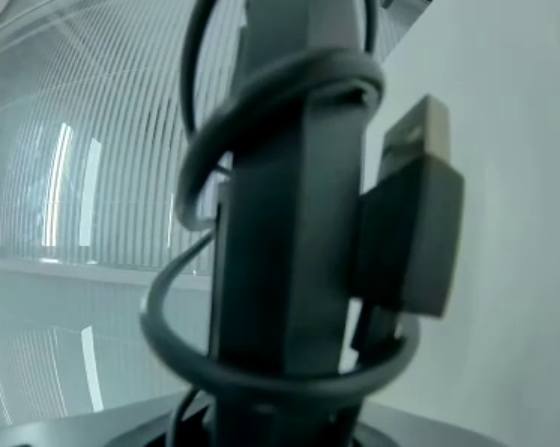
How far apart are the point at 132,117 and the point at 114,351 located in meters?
0.55

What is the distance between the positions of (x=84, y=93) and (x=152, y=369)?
2.361 ft

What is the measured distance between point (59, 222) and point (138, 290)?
0.909 ft

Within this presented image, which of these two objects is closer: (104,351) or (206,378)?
(206,378)

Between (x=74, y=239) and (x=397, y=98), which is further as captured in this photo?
(x=74, y=239)

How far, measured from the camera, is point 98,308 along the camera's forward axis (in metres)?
0.40

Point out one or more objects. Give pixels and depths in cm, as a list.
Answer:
- plug [418,218]: 6.5 cm

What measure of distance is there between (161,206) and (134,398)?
1.536 ft

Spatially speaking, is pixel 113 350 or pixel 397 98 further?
pixel 113 350

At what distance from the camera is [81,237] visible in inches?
16.48

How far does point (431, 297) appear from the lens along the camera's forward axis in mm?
64

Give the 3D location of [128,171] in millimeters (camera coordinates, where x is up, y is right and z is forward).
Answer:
(126, -330, 446)

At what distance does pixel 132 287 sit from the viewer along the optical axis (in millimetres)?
420

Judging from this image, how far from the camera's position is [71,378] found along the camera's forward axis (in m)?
0.36

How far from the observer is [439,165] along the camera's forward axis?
70 mm

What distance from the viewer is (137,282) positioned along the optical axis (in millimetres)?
409

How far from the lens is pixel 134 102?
1.514 ft

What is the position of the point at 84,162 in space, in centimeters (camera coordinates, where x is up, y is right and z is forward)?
(16.5, -45.4, 43.5)
